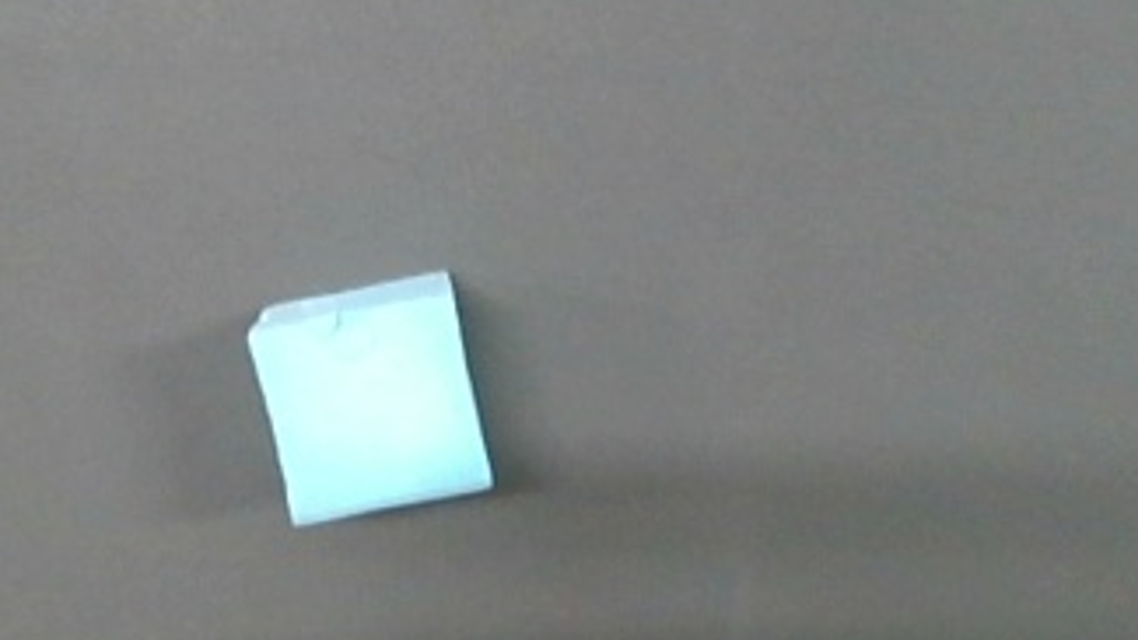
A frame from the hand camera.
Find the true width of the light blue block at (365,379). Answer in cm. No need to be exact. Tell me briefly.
About 6 cm across.
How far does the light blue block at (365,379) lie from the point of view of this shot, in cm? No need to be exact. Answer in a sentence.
Its depth is about 40 cm.
